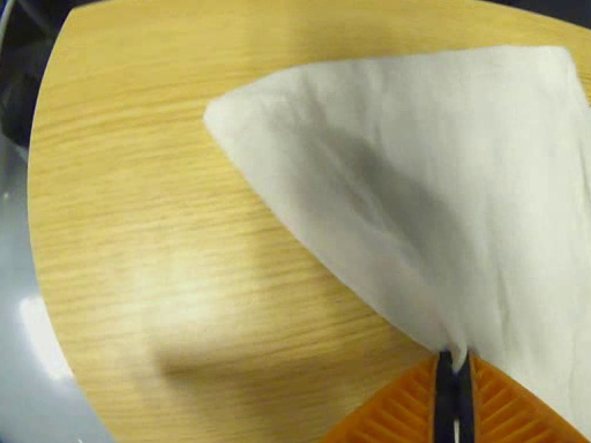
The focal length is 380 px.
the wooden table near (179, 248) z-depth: 138 millimeters
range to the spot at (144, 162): 141 millimeters
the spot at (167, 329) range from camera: 133 millimeters
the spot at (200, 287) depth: 136 millimeters
